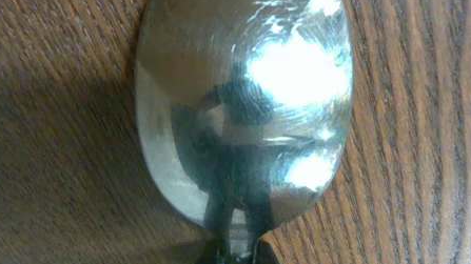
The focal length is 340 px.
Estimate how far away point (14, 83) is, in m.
0.078
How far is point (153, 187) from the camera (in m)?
0.088
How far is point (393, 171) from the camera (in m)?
0.085
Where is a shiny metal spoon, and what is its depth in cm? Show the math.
Pixel: (244, 53)
Edges: (139, 132), (347, 132)
Apparent span = 347 - 139 = 208 px
Actual span ≈ 4.7 cm
Depth = focal length * actual span / apparent span = 340 * 4.7 / 208 = 7.7 cm
